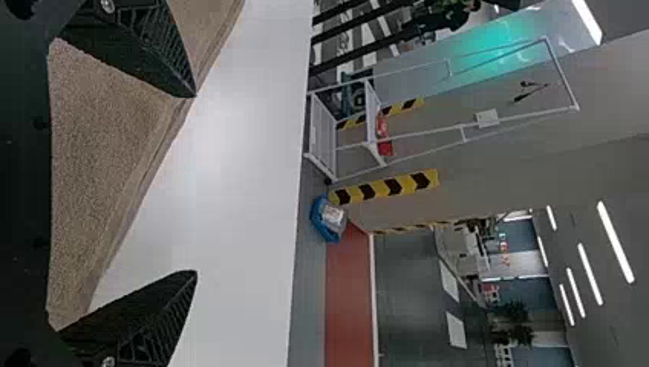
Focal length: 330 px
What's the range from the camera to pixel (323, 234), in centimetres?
It's roughly 224.2 cm from the lens.

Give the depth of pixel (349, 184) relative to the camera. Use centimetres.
Roughly 241.8 cm from the viewpoint.

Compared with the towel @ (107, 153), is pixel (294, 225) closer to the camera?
nope

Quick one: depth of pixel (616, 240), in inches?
Its depth is about 191.8 in.

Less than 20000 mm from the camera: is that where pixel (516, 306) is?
yep

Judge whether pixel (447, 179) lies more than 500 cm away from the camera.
nope

